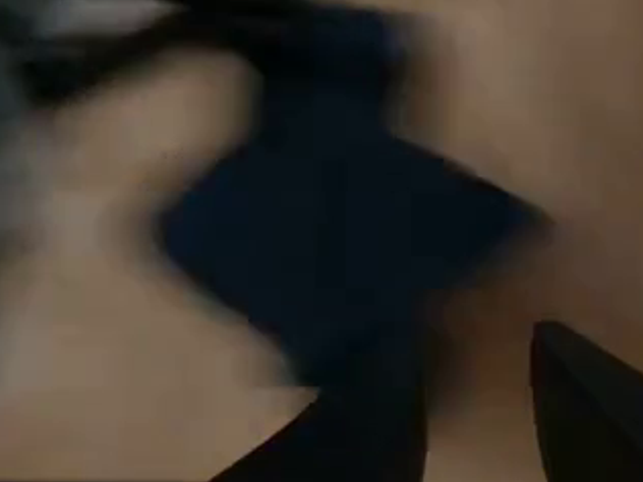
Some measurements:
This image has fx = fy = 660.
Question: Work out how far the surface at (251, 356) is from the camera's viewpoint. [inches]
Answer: Somewhere near 16.0 inches.

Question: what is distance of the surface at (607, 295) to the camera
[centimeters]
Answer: I'd say 30.4 centimeters.

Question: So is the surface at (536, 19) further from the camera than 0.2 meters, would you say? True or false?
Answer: true

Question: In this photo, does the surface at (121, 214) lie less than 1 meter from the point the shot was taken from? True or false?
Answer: true

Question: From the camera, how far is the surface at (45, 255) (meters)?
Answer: I'd estimate 0.583 meters.

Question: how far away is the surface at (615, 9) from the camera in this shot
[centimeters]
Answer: It's 39.2 centimeters away.

